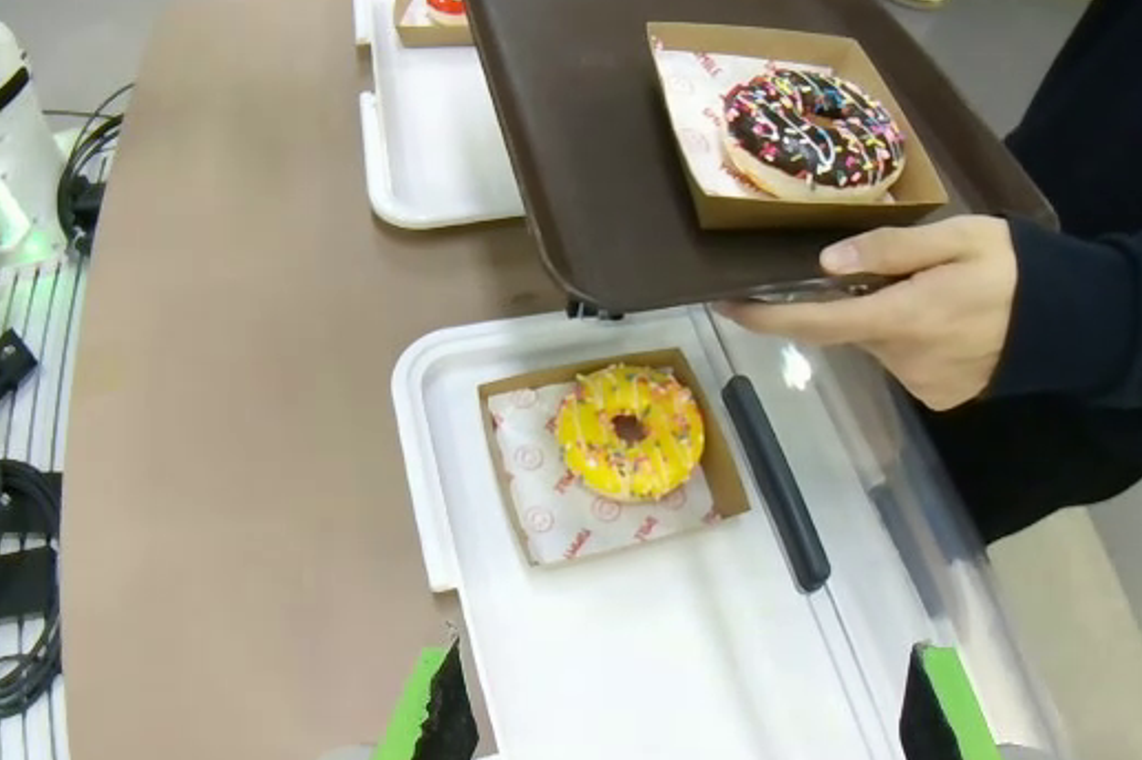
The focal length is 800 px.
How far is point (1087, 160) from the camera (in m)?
0.475
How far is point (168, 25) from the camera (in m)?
0.697
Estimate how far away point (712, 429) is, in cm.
51.7
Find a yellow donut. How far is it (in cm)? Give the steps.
Location: (628, 425)
Edge pixels: (557, 433), (703, 433)
Size in the image = 703 - 557 = 146 px
Real size: about 9.2 cm
Depth = focal length * real size / size in the image = 800 * 9.2 / 146 = 50.4 cm
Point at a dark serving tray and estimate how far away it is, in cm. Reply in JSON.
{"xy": [564, 5], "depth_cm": 46.0}
